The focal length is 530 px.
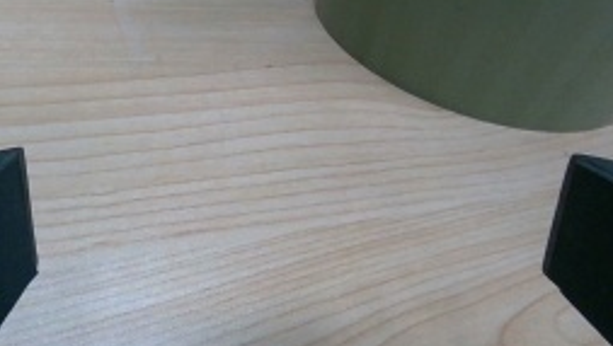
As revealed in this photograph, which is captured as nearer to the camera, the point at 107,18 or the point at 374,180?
the point at 374,180

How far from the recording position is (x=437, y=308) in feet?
0.501

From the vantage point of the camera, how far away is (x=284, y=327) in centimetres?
13.7

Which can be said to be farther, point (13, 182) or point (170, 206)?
point (170, 206)

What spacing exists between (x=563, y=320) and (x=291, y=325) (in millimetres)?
79

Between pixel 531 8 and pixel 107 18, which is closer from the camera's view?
pixel 531 8

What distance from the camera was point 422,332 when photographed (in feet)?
0.479

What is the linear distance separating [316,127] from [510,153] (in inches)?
2.98

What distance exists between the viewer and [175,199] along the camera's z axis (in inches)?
6.25

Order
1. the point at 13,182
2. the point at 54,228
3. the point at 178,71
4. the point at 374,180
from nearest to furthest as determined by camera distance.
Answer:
the point at 13,182 < the point at 54,228 < the point at 374,180 < the point at 178,71

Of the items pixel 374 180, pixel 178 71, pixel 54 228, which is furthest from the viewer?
pixel 178 71

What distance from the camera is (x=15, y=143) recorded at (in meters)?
0.159

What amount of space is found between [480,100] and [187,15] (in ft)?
0.434

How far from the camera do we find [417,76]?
0.220 metres

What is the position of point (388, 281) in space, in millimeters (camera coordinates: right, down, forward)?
(23, 31, 155)

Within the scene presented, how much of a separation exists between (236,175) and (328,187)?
31 millimetres

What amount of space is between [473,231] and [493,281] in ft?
0.063

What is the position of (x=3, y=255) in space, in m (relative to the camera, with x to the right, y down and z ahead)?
(-0.046, 0.013, 0.076)

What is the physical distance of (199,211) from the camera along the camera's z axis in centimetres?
15.7

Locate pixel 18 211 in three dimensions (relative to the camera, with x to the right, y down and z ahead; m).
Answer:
(-0.047, 0.006, 0.080)

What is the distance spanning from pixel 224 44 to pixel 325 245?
0.110 metres

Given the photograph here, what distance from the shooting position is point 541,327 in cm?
15.6

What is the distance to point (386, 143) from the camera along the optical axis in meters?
0.200
